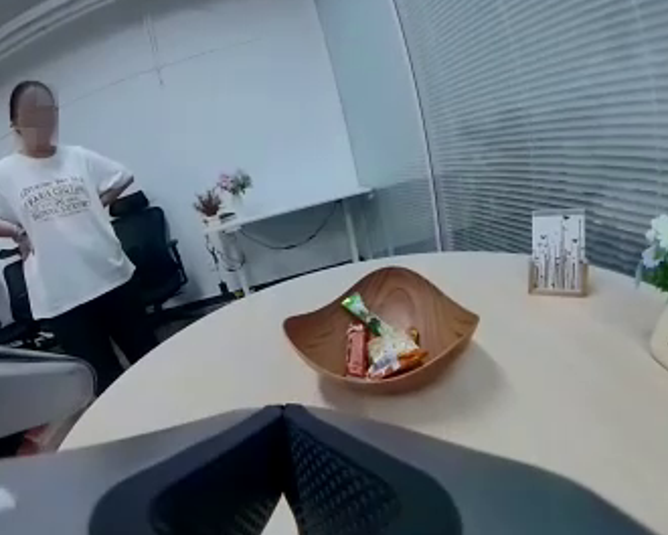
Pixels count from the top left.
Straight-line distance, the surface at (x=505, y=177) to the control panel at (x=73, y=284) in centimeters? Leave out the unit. No control panel in view
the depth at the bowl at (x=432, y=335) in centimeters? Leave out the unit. 42
